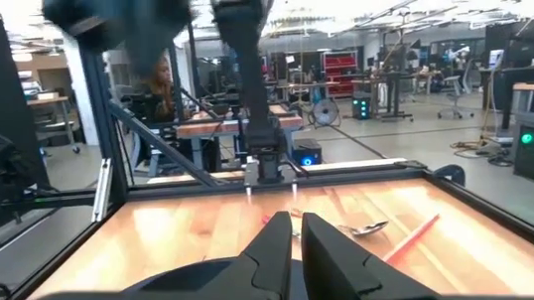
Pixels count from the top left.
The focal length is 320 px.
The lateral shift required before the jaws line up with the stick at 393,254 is 16.8 cm to the right.
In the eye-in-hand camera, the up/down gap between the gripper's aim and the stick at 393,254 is 20.5 cm down.
